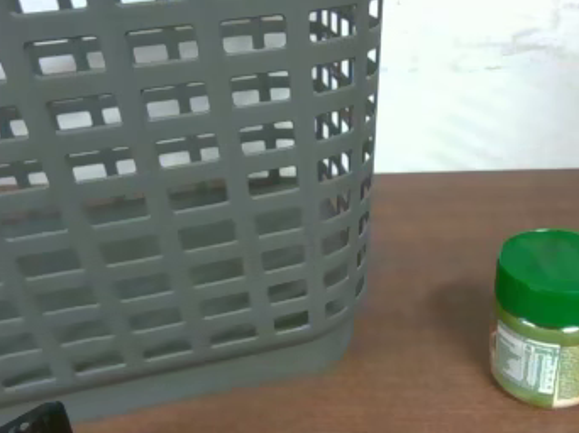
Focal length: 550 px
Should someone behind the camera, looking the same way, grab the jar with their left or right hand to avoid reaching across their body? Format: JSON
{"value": "right"}
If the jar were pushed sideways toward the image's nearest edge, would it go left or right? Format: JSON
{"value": "right"}
